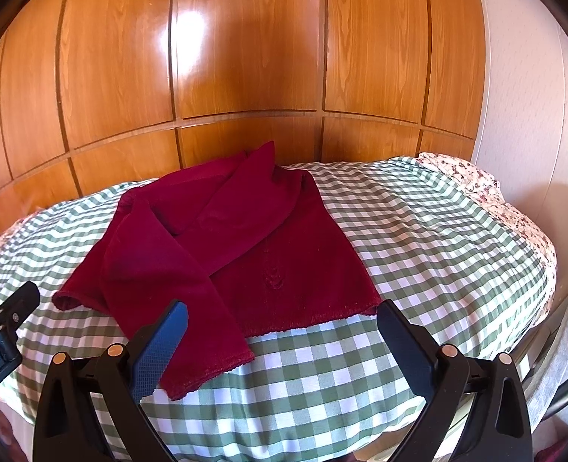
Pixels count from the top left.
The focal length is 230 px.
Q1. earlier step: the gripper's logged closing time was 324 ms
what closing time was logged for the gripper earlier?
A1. it was logged as 324 ms.

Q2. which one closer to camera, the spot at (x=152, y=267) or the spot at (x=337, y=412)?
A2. The spot at (x=337, y=412)

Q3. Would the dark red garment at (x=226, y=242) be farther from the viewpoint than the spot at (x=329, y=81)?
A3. Nope

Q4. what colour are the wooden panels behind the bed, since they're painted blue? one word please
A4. brown

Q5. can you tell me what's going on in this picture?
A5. a dark red piece of cloth lies spread out and partly folded on a checked bed cover, with wooden panels behind it and black gripper parts in the foreground.

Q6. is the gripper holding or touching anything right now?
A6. no, it doesn't look like it's holding anything.

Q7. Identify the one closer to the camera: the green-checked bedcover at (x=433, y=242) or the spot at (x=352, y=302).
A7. The spot at (x=352, y=302)

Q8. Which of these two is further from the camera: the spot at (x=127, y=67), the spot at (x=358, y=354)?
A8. The spot at (x=127, y=67)

